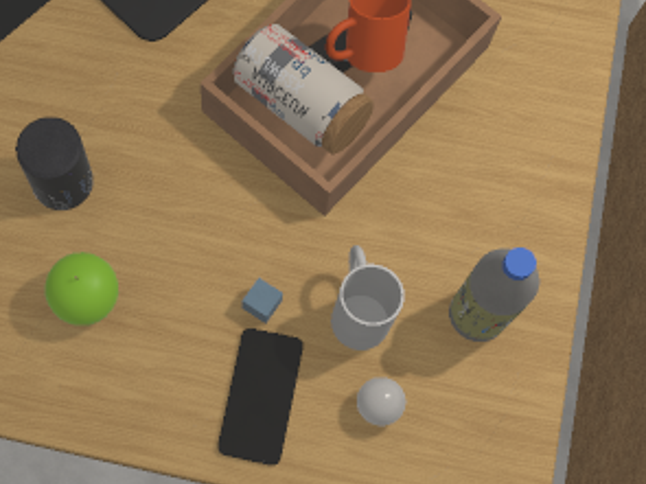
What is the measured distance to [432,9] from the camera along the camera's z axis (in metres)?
1.40

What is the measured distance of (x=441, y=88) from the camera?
52.70 inches

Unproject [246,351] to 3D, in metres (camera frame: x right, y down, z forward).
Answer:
(-0.087, 0.124, 1.244)

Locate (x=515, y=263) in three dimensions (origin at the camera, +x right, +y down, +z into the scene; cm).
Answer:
(18.7, 2.2, 110.3)

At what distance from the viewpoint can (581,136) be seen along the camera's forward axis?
4.491ft

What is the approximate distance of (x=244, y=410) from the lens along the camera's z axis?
4.009ft

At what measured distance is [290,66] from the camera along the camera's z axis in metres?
1.23

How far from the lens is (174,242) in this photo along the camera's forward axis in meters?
1.29

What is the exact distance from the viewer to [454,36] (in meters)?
1.40

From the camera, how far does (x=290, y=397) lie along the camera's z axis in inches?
48.46

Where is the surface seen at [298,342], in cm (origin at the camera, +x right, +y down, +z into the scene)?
(-2.7, 11.5, 125.2)

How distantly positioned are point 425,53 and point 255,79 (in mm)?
252

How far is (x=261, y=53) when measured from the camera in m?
1.24
